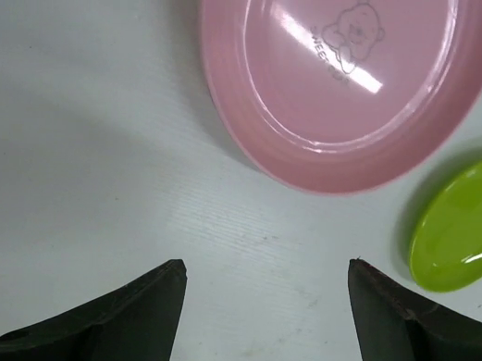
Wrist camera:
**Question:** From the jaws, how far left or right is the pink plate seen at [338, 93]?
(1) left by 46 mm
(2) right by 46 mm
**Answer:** (2) right by 46 mm

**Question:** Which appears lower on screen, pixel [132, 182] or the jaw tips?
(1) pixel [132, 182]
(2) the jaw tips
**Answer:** (2) the jaw tips

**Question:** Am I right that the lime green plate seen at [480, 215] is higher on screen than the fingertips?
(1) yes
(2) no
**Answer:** (1) yes

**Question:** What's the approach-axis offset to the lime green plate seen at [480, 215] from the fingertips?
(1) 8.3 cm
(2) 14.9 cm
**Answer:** (2) 14.9 cm

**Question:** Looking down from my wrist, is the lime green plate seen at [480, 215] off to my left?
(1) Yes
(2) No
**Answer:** (2) No

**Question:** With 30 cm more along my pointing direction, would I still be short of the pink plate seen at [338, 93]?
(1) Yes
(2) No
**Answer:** (2) No

